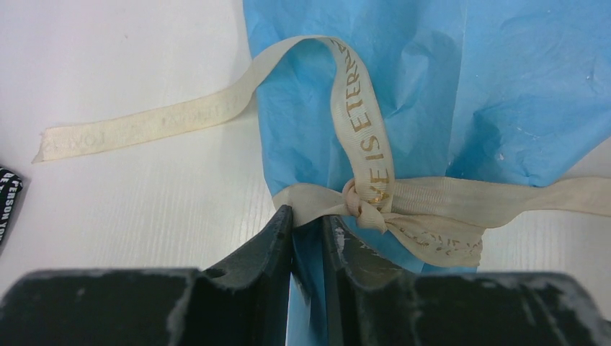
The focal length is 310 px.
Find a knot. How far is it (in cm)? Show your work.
Pixel: (369, 218)
Opposite edges: (344, 187), (377, 229)
Size in the image = √((377 − 344)² + (229 − 187)²) = 53 px
Real size ≈ 2.3 cm
Distance = focal length × real size ÷ size in the image = 310 × 2.3 ÷ 53 = 13.5 cm
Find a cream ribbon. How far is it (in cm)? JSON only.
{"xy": [438, 212], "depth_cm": 14.0}
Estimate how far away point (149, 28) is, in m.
0.256
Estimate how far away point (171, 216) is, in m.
0.235
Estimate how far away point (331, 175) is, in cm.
16.1
